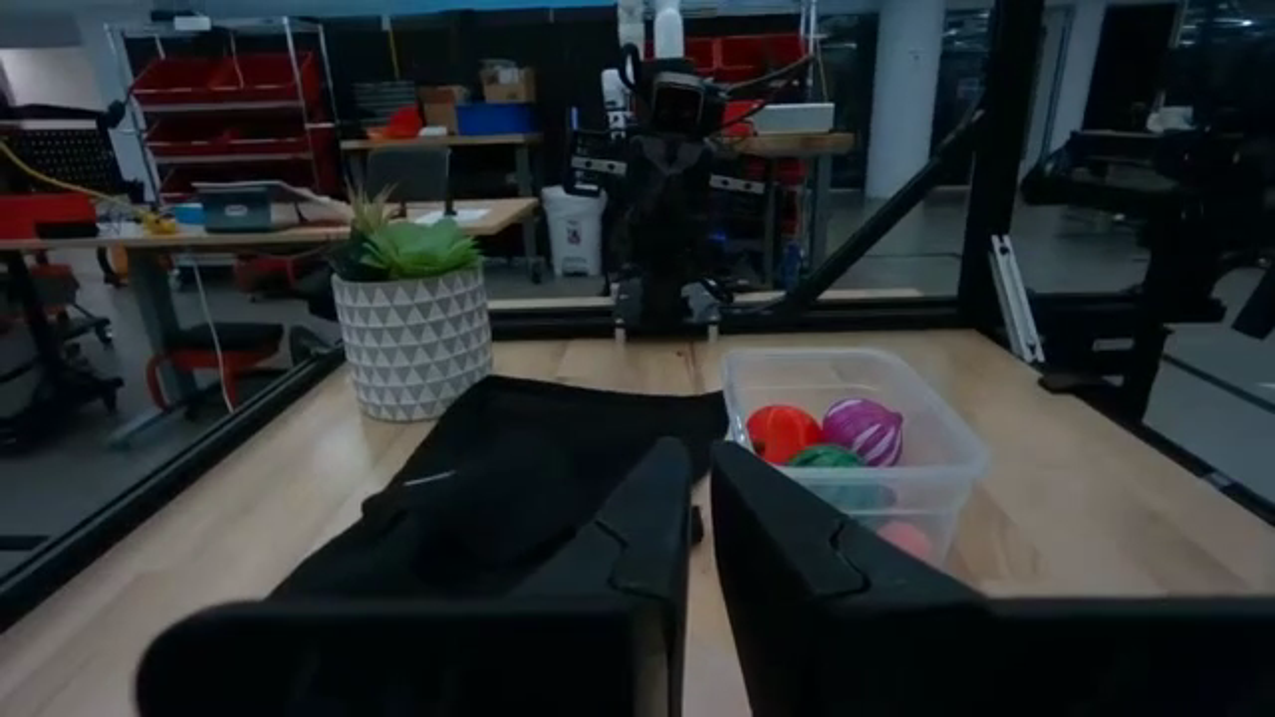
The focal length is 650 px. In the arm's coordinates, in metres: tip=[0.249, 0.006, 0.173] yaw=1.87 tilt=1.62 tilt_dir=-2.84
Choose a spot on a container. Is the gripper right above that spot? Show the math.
Container: at (933, 443)
Where the gripper would land: below the image
Offset right in the image ≈ 0.150 m
Offset up in the image ≈ 0.233 m
Image right, in the arm's axes = (cos(yaw), sin(yaw)) = (cos(1.87), sin(1.87)) = (-0.295, 0.956)
Image up, in the arm's axes = (-sin(yaw), cos(yaw)) = (-0.956, -0.295)
Move = offset right · image right + offset up · image up = 0.150 · (-0.295, 0.956) + 0.233 · (-0.956, -0.295) = (-0.267, 0.075) m
Goal = tip + move = (0.249, 0.006) + (-0.267, 0.075) = (-0.018, 0.081) m
Length of the move = √((-0.267)² + 0.075²) = 0.277 m
Lined up (within 0.02 m)? 0.277 ≥ 0.02, so no
